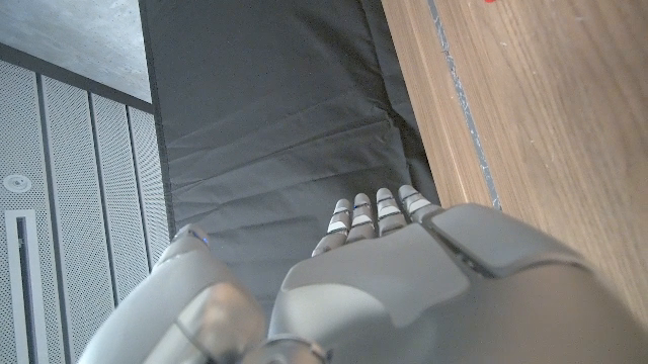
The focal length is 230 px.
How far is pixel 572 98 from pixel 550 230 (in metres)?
0.109

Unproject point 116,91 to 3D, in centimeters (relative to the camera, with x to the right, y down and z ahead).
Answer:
(-127.7, -56.0, 142.3)

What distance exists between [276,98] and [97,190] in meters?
1.207

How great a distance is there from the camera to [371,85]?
59.7 centimetres

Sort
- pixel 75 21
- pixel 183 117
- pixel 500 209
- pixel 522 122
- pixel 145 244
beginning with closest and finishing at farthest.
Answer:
pixel 522 122, pixel 500 209, pixel 183 117, pixel 75 21, pixel 145 244

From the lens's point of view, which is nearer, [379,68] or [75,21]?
[379,68]

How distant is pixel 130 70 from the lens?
1322mm

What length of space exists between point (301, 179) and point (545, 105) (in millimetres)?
512

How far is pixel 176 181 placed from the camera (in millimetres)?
758

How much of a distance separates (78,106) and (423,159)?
1.717 metres

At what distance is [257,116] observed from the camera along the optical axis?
2.250ft

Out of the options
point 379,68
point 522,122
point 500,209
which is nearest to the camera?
point 522,122

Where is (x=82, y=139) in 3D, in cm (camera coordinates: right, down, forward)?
(-125.4, -23.8, 119.5)

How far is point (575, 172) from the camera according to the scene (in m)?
0.160

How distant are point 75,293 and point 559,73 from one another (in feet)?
5.305

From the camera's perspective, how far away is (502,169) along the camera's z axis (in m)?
0.247

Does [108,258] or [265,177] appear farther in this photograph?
[108,258]

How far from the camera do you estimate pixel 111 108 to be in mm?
1369

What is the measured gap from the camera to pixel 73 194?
3.613 feet

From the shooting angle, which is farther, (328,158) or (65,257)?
(65,257)

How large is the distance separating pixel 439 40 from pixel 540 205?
238 mm

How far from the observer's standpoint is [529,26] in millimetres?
167

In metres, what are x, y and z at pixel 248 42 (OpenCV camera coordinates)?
(-0.223, -0.422, 0.713)
